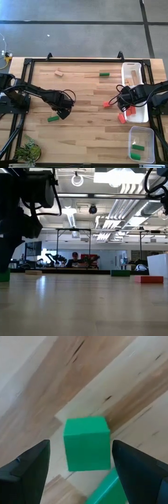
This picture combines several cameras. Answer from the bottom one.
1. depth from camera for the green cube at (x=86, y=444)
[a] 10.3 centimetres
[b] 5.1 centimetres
[a] 10.3 centimetres
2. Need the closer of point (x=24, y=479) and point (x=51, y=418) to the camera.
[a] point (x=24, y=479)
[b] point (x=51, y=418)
[a] point (x=24, y=479)
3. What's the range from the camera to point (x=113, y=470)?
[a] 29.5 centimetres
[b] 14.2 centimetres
[b] 14.2 centimetres
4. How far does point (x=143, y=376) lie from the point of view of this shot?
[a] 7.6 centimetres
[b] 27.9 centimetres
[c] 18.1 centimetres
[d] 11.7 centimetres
[d] 11.7 centimetres
